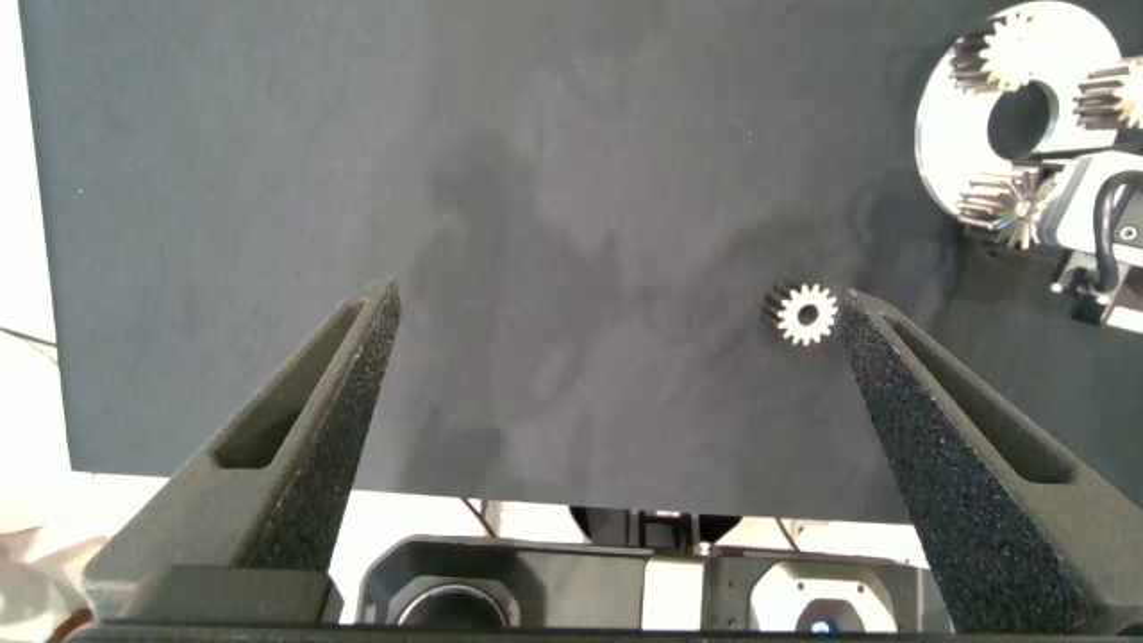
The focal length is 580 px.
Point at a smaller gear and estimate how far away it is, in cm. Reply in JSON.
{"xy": [799, 309], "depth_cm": 38.0}
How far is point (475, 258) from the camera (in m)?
0.372
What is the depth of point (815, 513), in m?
0.453
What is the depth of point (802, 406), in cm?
42.5
